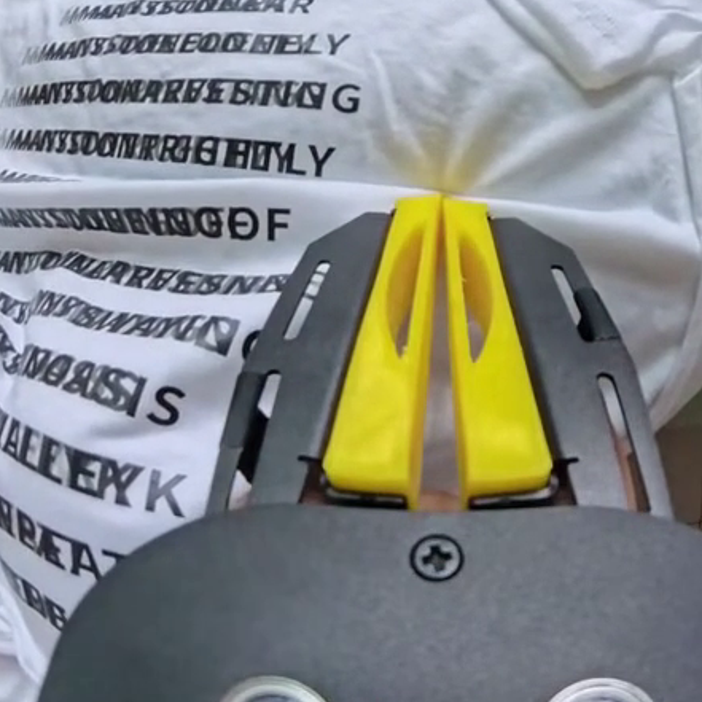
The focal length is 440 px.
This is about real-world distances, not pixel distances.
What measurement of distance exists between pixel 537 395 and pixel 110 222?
16.8cm

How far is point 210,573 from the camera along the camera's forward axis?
5.6cm

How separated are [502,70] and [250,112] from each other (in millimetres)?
98

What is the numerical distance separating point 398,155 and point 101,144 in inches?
5.39

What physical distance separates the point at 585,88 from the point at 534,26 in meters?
0.034

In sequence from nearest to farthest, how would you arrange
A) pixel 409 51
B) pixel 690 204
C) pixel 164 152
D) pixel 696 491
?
1. pixel 690 204
2. pixel 409 51
3. pixel 164 152
4. pixel 696 491

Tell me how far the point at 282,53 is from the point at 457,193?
3.65 inches

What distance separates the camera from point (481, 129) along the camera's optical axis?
0.442 ft

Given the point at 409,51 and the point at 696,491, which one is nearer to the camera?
the point at 409,51

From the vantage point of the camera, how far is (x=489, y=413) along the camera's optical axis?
7.0 cm

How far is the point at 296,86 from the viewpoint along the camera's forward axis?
0.485 feet

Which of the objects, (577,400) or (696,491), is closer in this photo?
(577,400)

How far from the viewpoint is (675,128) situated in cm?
11.6

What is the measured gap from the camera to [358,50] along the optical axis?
144mm

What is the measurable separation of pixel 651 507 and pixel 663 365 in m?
0.114

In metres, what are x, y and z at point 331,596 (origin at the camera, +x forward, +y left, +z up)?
(0.053, 0.004, -0.031)

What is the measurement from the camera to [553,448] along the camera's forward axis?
6.5 centimetres

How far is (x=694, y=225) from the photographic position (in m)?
0.119

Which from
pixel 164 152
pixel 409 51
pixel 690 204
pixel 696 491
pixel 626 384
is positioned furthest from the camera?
pixel 696 491

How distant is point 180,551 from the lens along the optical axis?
2.29 inches

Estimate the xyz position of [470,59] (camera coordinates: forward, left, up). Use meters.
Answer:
(0.134, -0.041, 0.106)

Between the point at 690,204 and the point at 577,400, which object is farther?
the point at 690,204

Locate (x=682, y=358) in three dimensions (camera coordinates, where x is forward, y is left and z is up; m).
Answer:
(0.138, -0.121, -0.011)
